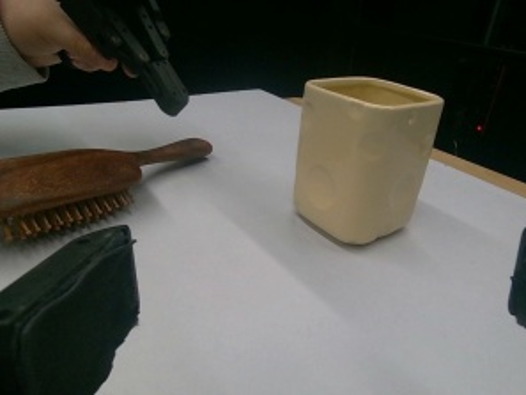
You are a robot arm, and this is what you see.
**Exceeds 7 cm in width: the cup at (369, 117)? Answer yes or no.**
Yes

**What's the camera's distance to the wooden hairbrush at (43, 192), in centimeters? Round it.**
Maybe 26 cm.

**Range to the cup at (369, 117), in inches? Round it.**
I'd estimate 9 in.

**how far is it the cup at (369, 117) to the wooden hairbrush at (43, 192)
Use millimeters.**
Looks like 221 mm.

